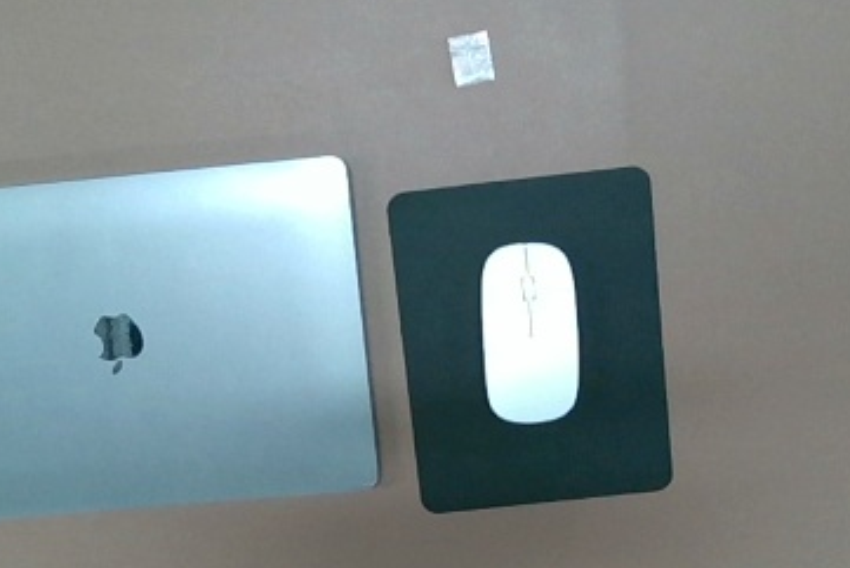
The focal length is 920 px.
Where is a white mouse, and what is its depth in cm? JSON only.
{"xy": [533, 380], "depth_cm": 57.6}
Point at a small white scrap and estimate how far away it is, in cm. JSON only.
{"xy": [469, 50], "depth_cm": 54.9}
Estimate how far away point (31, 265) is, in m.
0.56
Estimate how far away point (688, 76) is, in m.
0.55
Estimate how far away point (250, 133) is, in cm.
55.9
